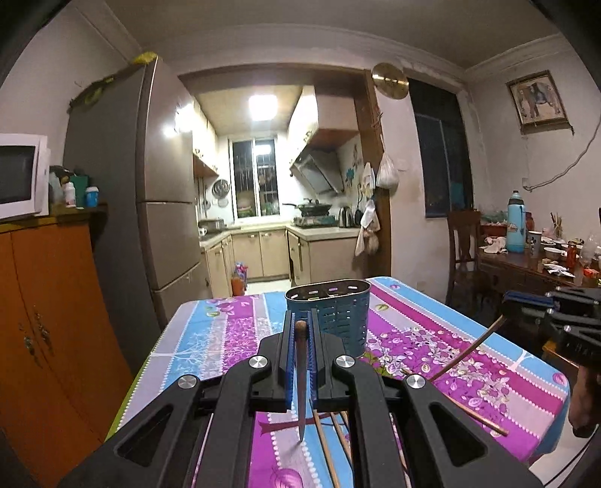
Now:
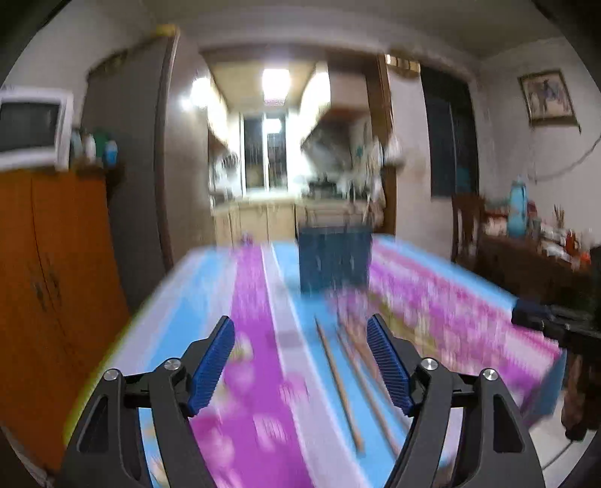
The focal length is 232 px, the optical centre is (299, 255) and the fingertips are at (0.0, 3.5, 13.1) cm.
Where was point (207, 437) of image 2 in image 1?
out of view
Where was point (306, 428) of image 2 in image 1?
out of view
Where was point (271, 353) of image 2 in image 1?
[265, 439]
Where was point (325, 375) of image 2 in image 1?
[321, 471]
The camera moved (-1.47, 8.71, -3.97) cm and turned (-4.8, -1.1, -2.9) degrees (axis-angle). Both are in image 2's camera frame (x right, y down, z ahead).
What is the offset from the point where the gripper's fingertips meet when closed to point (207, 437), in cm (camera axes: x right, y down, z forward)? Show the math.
Match in image 1: out of view, so can't triangulate
Depth ≈ 15.8 cm
Right of the camera ≈ -8.8 cm
Down from the camera ≈ 17.4 cm
Offset = (right, down, depth) - fingertips = (-8.8, 17.4, 15.8) - (0.0, 3.5, 13.1) = (-8.8, 13.9, 2.7) cm
Between the fingers? no
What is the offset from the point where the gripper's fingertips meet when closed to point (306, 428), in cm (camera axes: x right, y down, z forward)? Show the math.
Match in image 1: out of view, so can't triangulate
Depth ≈ 17.6 cm
Right of the camera ≈ 0.7 cm
Down from the camera ≈ 16.4 cm
Offset = (right, down, depth) - fingertips = (0.7, 16.4, 17.6) - (0.0, 3.5, 13.1) = (0.7, 12.9, 4.5) cm
Between the fingers? no
